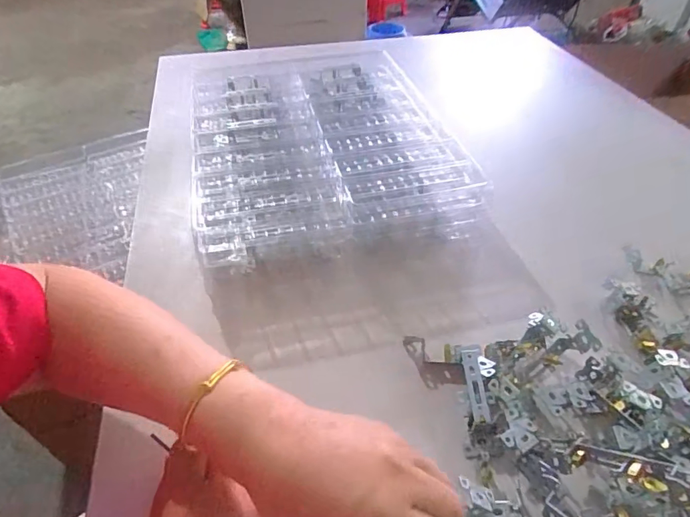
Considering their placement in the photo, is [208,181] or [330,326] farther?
[208,181]

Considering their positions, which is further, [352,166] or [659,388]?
[352,166]

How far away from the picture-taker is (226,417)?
263 mm

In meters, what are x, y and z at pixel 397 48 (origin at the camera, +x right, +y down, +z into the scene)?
(0.135, -0.542, 1.148)

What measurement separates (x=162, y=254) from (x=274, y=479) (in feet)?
1.294

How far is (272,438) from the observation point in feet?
0.820

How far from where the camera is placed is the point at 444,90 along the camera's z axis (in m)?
1.260

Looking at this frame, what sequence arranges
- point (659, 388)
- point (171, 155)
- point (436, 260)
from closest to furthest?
point (659, 388)
point (436, 260)
point (171, 155)

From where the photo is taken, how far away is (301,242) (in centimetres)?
51.3

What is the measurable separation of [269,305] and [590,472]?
33.3 cm

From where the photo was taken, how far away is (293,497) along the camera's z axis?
9.06 inches

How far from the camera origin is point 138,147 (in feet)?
3.329

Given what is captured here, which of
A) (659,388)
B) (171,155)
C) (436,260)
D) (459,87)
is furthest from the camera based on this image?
(459,87)

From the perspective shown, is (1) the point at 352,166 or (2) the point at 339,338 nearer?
(2) the point at 339,338

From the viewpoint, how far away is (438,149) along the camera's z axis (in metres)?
0.596

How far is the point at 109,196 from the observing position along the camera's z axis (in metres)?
0.917

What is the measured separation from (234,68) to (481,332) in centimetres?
60.9

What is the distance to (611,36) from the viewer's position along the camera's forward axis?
234.7 centimetres

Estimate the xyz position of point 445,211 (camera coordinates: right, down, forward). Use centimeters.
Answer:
(12.1, -5.7, 53.4)

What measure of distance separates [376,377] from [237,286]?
191 mm

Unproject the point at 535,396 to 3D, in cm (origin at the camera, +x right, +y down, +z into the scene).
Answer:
(17.0, 12.3, 39.6)

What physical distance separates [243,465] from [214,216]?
330mm

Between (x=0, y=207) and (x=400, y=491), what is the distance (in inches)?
39.23
